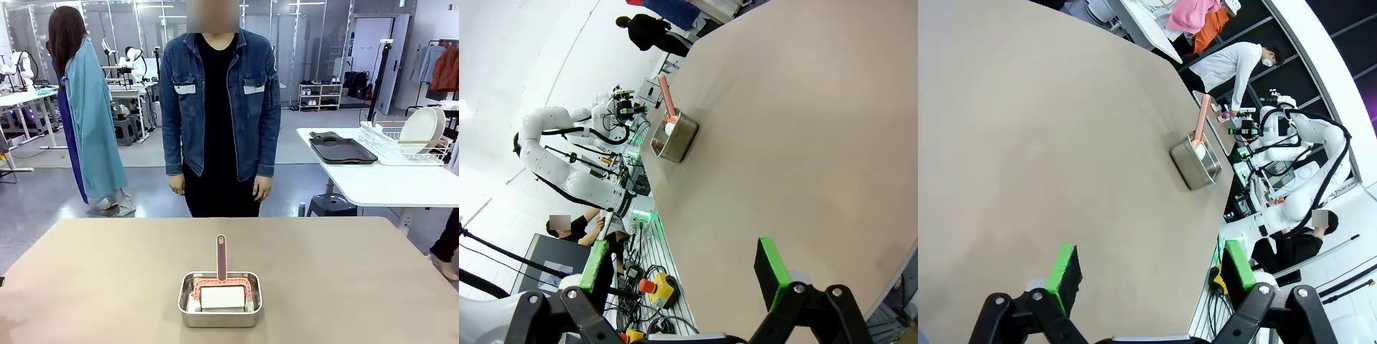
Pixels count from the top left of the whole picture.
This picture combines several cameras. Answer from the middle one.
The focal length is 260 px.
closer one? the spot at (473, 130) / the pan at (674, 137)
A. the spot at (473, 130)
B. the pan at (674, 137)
B. the pan at (674, 137)

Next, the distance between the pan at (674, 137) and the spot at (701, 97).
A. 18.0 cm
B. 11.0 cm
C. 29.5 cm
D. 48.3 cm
A. 18.0 cm

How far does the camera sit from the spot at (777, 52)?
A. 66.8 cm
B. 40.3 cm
B. 40.3 cm

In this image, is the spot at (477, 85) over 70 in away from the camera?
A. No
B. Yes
B. Yes

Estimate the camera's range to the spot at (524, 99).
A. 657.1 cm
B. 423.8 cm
B. 423.8 cm

